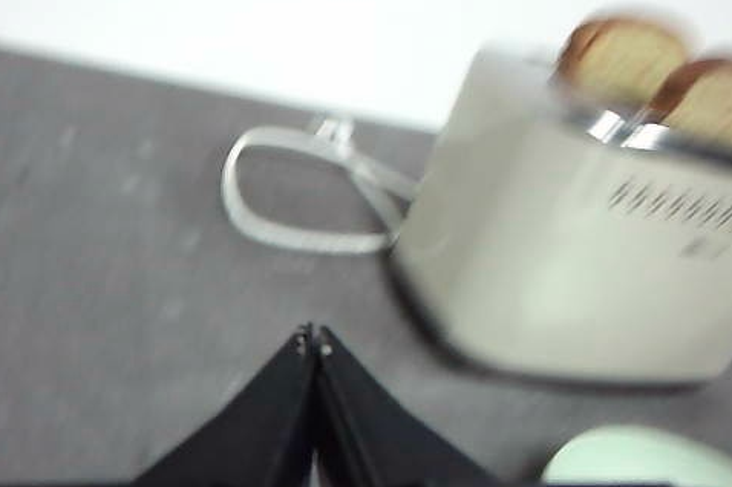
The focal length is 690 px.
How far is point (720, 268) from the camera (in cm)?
43.3
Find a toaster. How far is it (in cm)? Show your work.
Pixel: (579, 242)
Edges: (545, 375), (648, 122)
Size in pixels = √((648 − 545)² + (375 − 122)²) = 273 px
Real size ≈ 17.1 cm
Distance from the camera = focal length × real size ÷ size in pixels = 690 × 17.1 ÷ 273 = 43.2 cm
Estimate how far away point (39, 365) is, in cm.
35.7
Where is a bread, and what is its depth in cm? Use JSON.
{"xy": [725, 101], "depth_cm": 40.7}
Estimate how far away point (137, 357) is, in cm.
38.2
